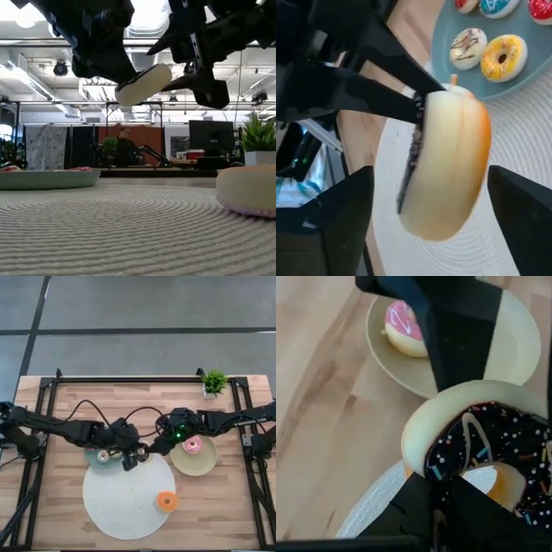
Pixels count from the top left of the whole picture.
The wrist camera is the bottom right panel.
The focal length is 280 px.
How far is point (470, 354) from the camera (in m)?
0.134
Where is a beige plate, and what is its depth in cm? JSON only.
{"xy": [521, 349], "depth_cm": 33.6}
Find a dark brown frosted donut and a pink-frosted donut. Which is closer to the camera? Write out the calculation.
Dark brown frosted donut: at (507, 452), depth ≈ 10.5 cm
Pink-frosted donut: at (405, 328), depth ≈ 30.2 cm
Comparison: 10.5 < 30.2
Closer to the camera: dark brown frosted donut
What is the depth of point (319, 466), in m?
0.263
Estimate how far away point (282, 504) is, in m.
0.245
